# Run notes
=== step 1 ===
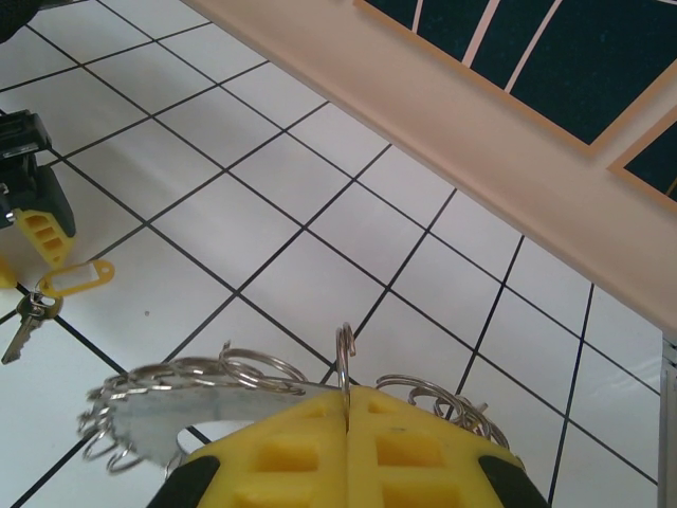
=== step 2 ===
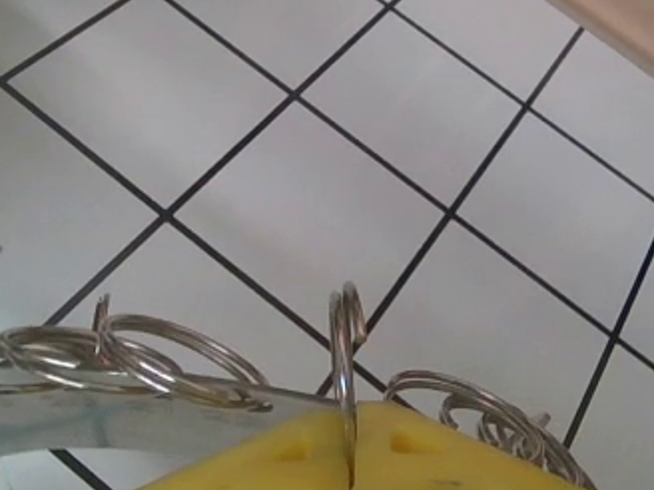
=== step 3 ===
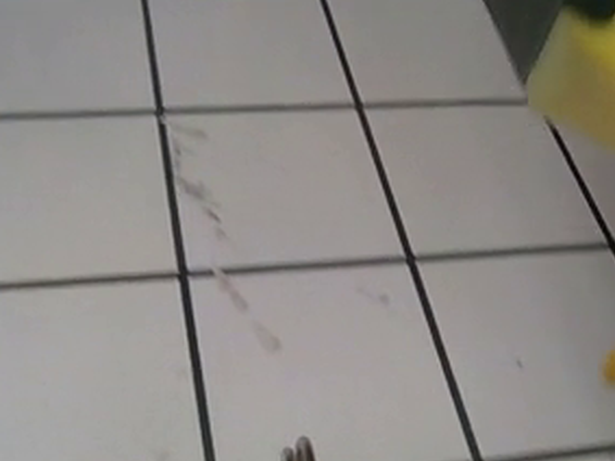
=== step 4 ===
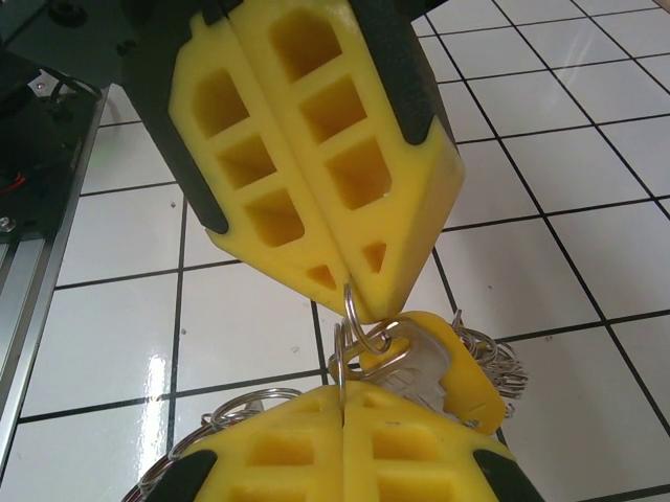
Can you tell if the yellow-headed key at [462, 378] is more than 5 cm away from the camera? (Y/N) Y
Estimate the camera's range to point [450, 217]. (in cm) 34.6 cm
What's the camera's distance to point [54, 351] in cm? 28.9 cm
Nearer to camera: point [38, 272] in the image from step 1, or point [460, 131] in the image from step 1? Point [38, 272] in the image from step 1
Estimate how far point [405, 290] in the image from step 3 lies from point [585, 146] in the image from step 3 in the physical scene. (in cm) 14.4 cm
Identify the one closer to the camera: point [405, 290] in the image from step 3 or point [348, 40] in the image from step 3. Point [405, 290] in the image from step 3
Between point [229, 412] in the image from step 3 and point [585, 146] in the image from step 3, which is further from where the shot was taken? Point [585, 146] in the image from step 3
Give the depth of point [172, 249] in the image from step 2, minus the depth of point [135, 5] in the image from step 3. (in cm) -13.1 cm
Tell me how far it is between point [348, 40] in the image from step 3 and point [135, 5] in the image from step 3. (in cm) 11.6 cm
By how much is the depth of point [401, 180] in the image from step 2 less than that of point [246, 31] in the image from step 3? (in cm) 7.3 cm
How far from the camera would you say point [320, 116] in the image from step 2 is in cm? 39.9 cm
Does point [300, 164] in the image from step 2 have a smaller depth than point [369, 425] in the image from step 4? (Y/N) N
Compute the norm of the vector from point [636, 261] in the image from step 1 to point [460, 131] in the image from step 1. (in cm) 26.5 cm
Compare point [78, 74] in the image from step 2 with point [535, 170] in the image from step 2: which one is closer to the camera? Point [78, 74] in the image from step 2
